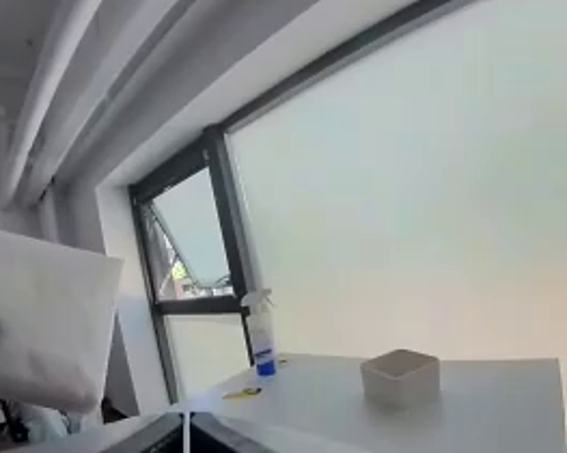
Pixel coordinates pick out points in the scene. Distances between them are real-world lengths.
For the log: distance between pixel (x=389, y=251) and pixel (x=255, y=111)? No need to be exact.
0.79 metres.

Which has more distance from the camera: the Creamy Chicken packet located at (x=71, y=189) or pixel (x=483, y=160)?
Creamy Chicken packet not visible.

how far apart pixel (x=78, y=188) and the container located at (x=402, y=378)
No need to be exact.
2.25 metres.

